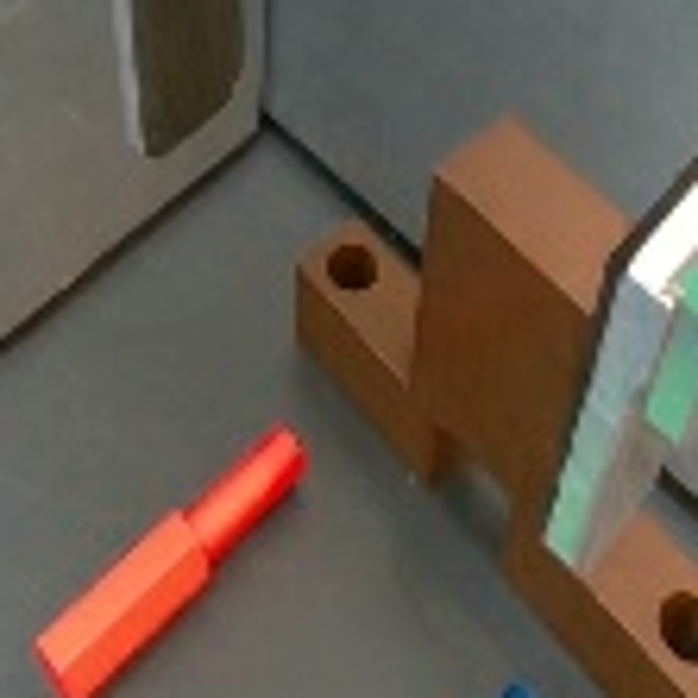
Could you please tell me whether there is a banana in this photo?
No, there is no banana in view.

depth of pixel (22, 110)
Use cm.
37.6 centimetres

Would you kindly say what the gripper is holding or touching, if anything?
Nothing can be seen held in the gripper, though the view doesn't show clearly whether it is touching anything.

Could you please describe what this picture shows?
A red-orange peg with a wider faceted end and a narrower end lies on a grey surface near a brown stepped stand with round holes, with a grey panel at the upper left and a shiny, green-tinted piece at the right edge.

